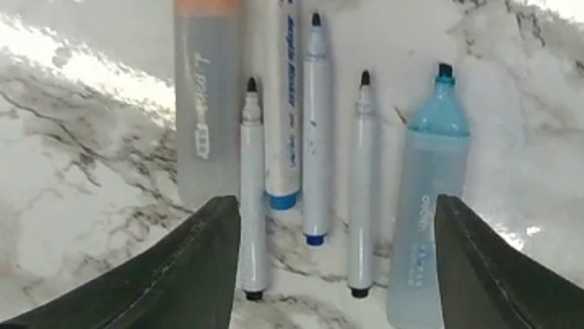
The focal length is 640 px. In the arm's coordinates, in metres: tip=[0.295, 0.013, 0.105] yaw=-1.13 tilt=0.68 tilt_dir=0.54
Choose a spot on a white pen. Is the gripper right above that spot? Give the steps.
White pen: pixel (363, 124)
Spot straight below the gripper: (365, 131)
Error right in the picture ≈ -0.001 m
Error up in the picture ≈ 0.003 m
Picture right, in the arm's axes = (cos(yaw), sin(yaw)) = (cos(-1.13), sin(-1.13)) = (0.427, -0.904)
Picture up, in the arm's axes = (-sin(yaw), cos(yaw)) = (0.904, 0.427)
Move = error right × picture right + error up × picture up = -0.001 × (0.427, -0.904) + 0.003 × (0.904, 0.427) = (0.002, 0.002) m
New position = tip + move = (0.295, 0.013) + (0.002, 0.002) = (0.297, 0.015) m
Length of the move = √(0.002² + 0.002²) = 0.003 m
Lined up (within 0.02 m)? 0.003 < 0.02, so yes
